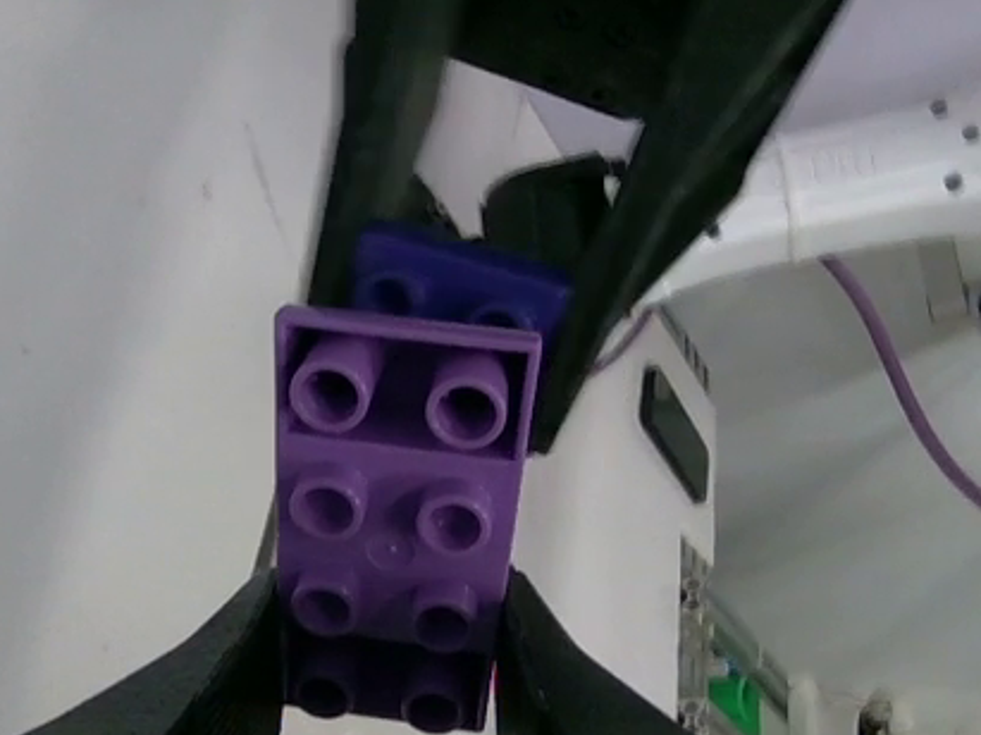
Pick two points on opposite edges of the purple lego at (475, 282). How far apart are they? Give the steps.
True size ≈ 3.0 cm
Edges: (357, 262), (566, 298)
Apparent size = sqrt((566 - 357)^2 + (298 - 262)^2) = 212 px
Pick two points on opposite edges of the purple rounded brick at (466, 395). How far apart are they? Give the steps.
True size ≈ 1.1 cm
Edges: (466, 354), (466, 449)
Apparent size = 449 - 354 = 95 px
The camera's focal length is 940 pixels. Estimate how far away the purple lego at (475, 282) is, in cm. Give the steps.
Distance from the camera = focal length * true size / apparent size = 940 * 3.0 / 212 = 13.3 cm
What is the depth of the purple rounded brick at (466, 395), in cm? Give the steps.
Distance from the camera = focal length * true size / apparent size = 940 * 1.1 / 95 = 10.9 cm
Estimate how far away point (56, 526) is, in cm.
34.6
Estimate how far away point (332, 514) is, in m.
0.115
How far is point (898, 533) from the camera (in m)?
1.307
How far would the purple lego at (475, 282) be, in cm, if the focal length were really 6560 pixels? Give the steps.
Distance from the camera = focal length * true size / apparent size = 6560 * 3.0 / 212 = 92.8 cm
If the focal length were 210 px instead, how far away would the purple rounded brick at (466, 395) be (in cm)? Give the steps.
Distance from the camera = focal length * true size / apparent size = 210 * 1.1 / 95 = 2.4 cm
